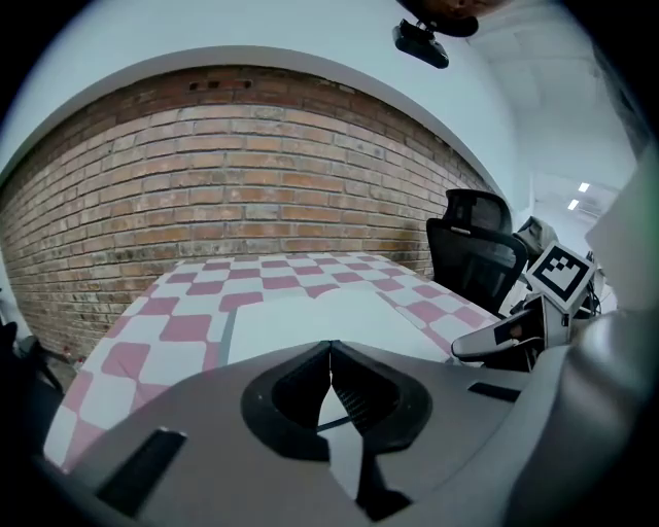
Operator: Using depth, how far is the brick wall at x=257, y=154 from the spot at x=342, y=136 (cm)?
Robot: 31.5 centimeters or so.
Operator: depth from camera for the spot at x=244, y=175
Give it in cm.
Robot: The spot at x=244, y=175 sits about 42.0 centimeters away.
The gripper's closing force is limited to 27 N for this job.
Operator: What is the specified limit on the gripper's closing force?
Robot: 27 N
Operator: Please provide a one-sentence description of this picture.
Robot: A wide-angle view over a black-tipped gripper shows a table with a pink and white checked covering, with a flat white item on it, in front of a brick wall, with a black mesh chair and white robotic equipment to the right.
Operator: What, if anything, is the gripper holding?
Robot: Nothing appears to be held
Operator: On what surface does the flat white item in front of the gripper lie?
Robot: A pink and white checked tablecloth
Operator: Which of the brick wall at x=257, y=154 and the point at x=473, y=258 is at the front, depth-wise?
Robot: The brick wall is nearer.
